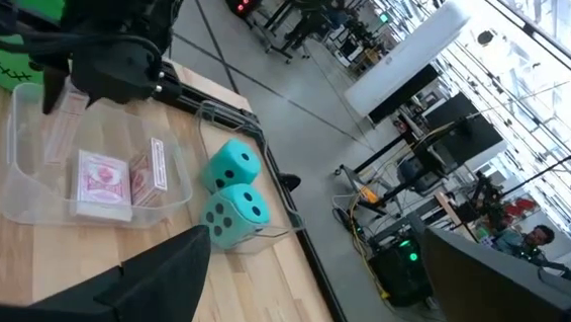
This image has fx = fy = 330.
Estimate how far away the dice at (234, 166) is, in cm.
63.7
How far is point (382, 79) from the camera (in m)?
4.70
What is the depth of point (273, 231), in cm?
54.5
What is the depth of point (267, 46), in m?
5.14
